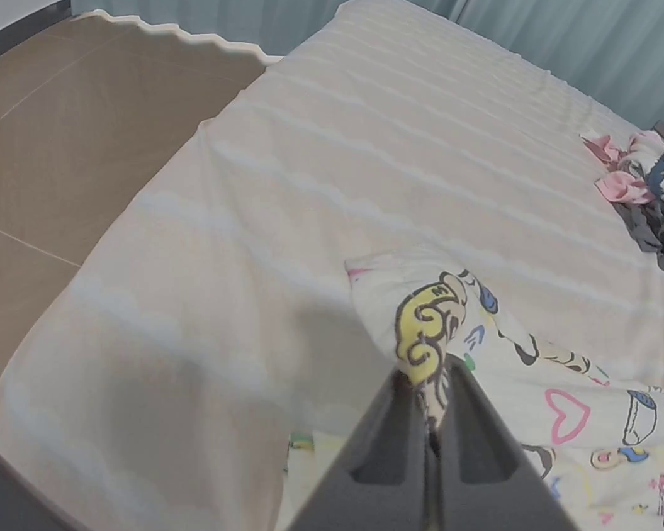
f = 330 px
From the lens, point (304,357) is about 185 mm away.
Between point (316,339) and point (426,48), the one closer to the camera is point (316,339).
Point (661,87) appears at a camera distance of 851 mm.
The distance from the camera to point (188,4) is 1045 mm.
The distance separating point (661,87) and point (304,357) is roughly 1859 mm.
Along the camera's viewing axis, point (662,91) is 867 mm out.
